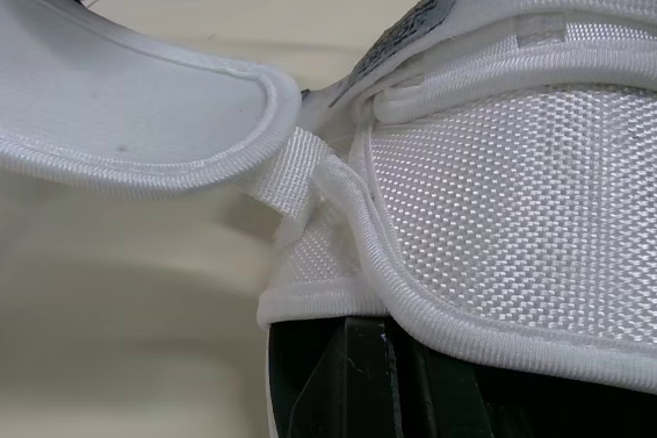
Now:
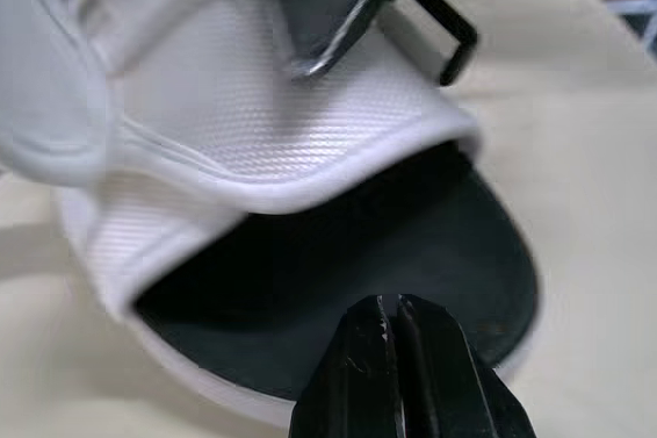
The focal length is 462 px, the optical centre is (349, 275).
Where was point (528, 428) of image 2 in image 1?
on the gripper
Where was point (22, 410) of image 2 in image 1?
[206, 243]
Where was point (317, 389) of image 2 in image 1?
on the gripper
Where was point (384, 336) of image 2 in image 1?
on the gripper
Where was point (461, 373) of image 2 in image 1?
on the gripper
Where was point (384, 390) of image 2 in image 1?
on the gripper
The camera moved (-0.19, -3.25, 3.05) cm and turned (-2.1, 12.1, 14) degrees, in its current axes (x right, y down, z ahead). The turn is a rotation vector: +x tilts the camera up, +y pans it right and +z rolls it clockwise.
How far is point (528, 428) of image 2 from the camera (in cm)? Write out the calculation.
Match in image 1: it moves with the camera, so can't triangulate
Depth by eye ≈ 6.3 cm
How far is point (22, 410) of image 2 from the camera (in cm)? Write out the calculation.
Match in image 1: (206, 243)
Lens distortion: small
With the camera's turn undone = (206, 243) rotated by (2.1, -12.1, -14) degrees = (84, 274)
Shift in y = 274 − 410 = -136 px
Pixels from centre = 274 − 275 = -1 px
Depth = (focal length × move down − pixels from centre × move ahead) ÷ shift = (462 × (-3.25) − (-1) × 3.05) ÷ (-136) = (-1501.5 − (-3.05)) ÷ (-136) = -1498.45 ÷ (-136) = 11.0 cm
